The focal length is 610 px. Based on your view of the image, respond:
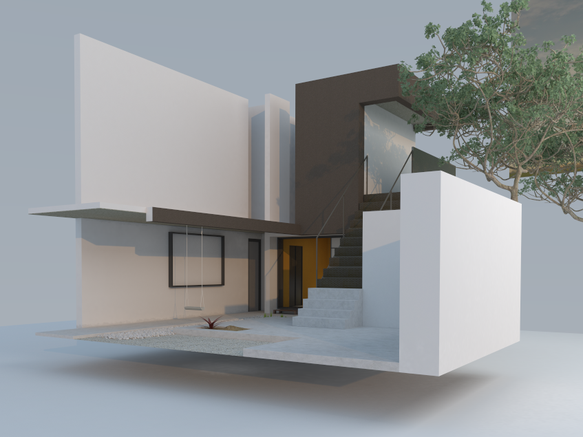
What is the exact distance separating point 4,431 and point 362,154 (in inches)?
404

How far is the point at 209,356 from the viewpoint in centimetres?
1278

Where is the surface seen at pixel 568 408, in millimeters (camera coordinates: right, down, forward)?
(3744, 2555, 8063)

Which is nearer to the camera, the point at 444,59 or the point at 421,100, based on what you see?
the point at 444,59

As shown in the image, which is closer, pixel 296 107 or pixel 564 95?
pixel 564 95

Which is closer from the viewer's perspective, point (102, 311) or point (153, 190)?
point (102, 311)

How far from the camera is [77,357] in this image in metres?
12.5

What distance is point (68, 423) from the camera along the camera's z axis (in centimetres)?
705

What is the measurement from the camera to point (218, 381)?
32.3 ft

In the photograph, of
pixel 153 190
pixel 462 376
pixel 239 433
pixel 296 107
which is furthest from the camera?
pixel 296 107

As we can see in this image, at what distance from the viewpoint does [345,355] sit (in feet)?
25.4

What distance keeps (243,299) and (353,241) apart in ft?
14.2

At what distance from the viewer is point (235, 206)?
53.3 ft

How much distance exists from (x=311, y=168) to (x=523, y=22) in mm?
14402

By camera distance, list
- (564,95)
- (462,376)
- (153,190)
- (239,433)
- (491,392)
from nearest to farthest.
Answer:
(239,433)
(491,392)
(462,376)
(564,95)
(153,190)

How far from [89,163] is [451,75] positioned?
792cm

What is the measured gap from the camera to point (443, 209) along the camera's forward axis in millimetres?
7141

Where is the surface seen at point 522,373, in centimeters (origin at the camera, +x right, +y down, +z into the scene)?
(416, 279, 1084)

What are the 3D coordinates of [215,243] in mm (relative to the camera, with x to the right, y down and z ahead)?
(-1944, 629, 15443)

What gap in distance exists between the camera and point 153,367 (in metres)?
11.3

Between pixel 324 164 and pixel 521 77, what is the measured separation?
5.06 metres

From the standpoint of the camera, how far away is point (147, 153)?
44.8ft

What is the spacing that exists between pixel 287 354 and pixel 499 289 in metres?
3.54
